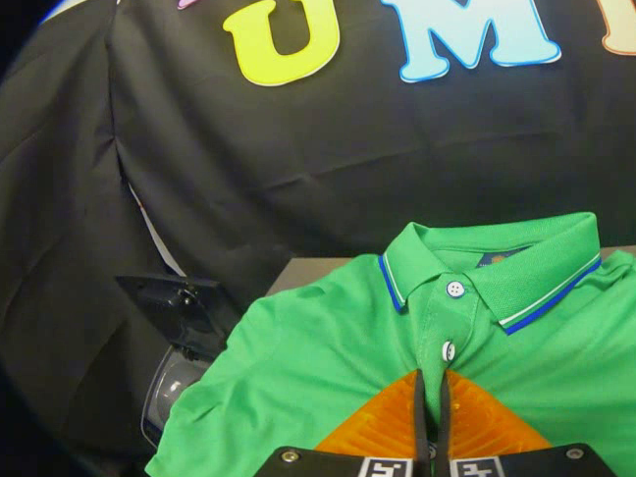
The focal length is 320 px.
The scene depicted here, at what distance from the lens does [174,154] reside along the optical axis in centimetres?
84.7

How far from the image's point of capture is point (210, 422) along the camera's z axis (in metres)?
0.173

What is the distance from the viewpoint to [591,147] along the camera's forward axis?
476 millimetres

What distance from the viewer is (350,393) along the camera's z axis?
0.168 m

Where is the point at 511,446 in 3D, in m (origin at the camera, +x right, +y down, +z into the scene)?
(0.050, 0.075, 0.065)

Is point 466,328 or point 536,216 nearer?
point 466,328

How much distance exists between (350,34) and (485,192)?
53.4cm

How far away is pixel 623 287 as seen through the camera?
0.138 metres

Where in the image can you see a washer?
(170, 364)

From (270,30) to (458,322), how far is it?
83.5cm

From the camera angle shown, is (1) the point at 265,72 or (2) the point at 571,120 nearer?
(2) the point at 571,120

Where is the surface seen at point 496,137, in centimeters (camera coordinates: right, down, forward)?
(35.9, -25.2, 57.2)

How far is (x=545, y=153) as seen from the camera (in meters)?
0.537

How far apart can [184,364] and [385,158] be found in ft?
2.243

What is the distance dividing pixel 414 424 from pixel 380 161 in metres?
0.691

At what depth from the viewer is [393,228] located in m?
0.790

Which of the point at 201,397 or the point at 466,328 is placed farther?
the point at 201,397

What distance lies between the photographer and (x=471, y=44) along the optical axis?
492 mm
